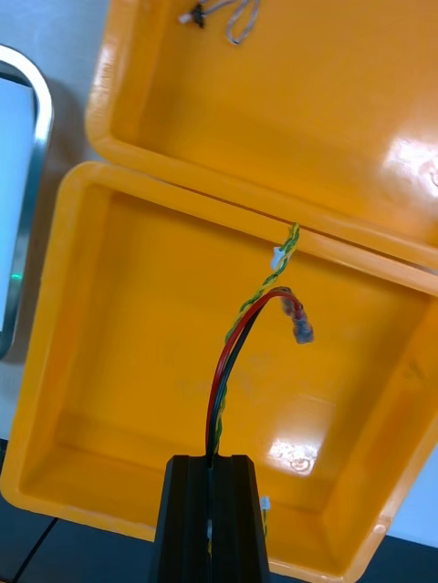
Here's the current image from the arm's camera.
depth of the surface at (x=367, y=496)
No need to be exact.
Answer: 34 centimetres
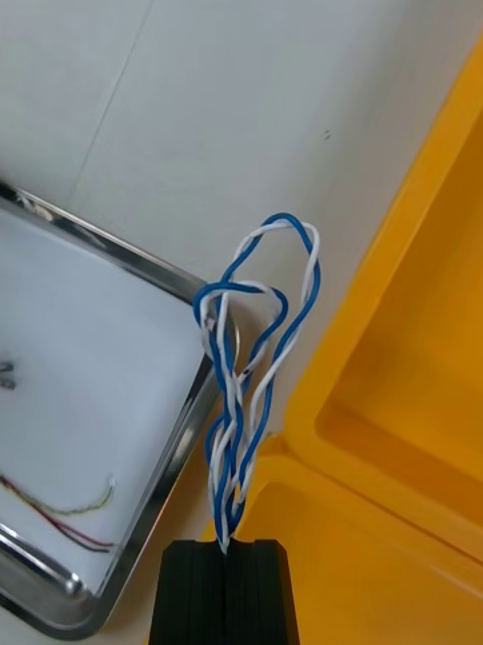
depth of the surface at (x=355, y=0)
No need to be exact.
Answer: 30 centimetres
